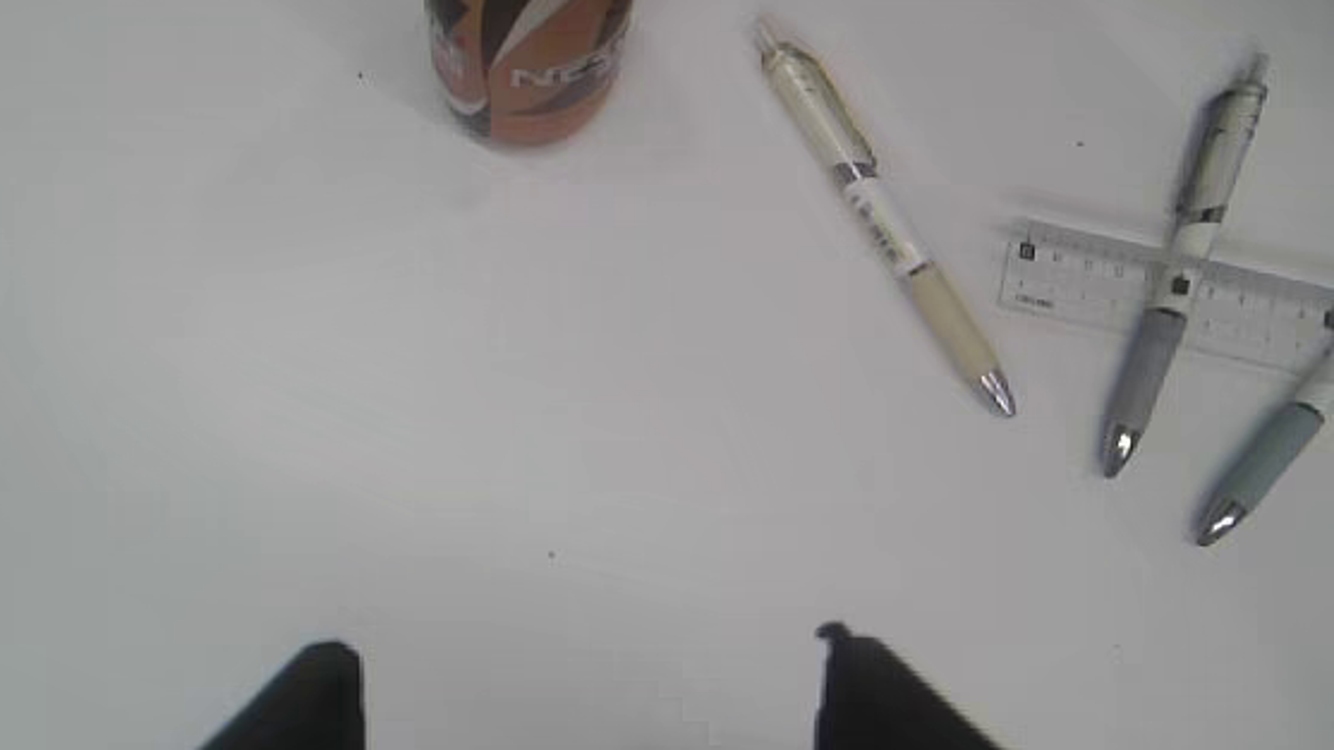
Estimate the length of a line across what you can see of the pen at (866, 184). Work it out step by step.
Physical size ≈ 15.0 cm
Opposite edges: (761, 19), (1012, 413)
Size in the image = √((1012 − 761)² + (413 − 19)²) = 467 px
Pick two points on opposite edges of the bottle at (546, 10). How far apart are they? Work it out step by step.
Physical size ≈ 5.1 cm
Opposite edges: (429, 10), (631, 10)
Size in the image = 631 − 429 = 202 px
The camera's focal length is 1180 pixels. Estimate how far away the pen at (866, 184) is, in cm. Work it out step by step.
Distance from the camera = focal length × physical size / size in the image = 1180 × 15.0 / 467 = 37.9 cm
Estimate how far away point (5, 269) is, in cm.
36.0
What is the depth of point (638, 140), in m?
0.378
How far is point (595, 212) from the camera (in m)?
0.375
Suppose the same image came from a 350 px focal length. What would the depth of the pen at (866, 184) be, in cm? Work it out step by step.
Distance from the camera = focal length × physical size / size in the image = 350 × 15.0 / 467 = 11.2 cm
